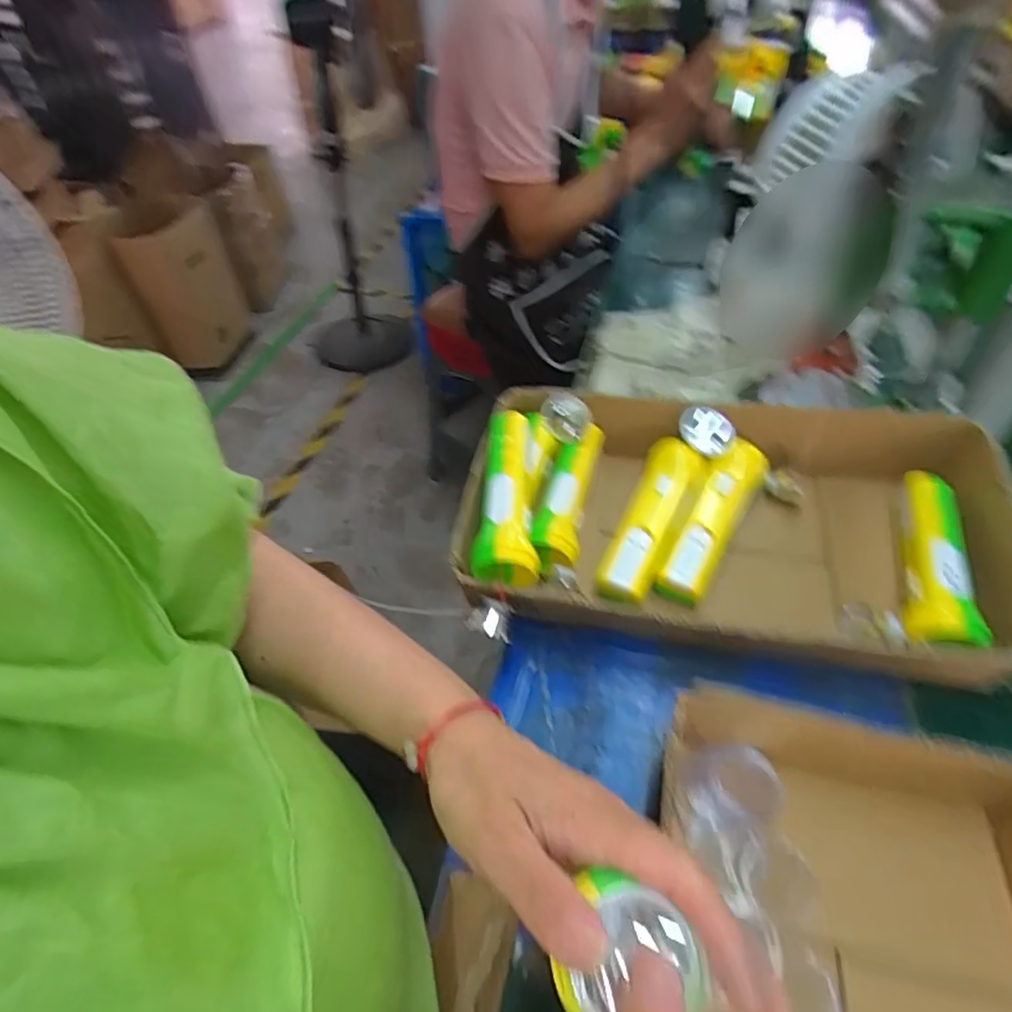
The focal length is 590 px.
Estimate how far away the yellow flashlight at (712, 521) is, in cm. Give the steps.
Opposite edges: (751, 443), (673, 599)
Real size: about 15.6 cm
Apparent size = sqrt((751 - 673)^2 + (599 - 443)^2) = 174 px
Distance from the camera = focal length * real size / apparent size = 590 * 15.6 / 174 = 52.9 cm
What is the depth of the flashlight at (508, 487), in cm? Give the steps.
Opposite edges: (505, 410), (504, 586)
Real size: about 14.9 cm
Apparent size = sqrt((505 - 504)^2 + (586 - 410)^2) = 176 px
Distance from the camera = focal length * real size / apparent size = 590 * 14.9 / 176 = 49.9 cm
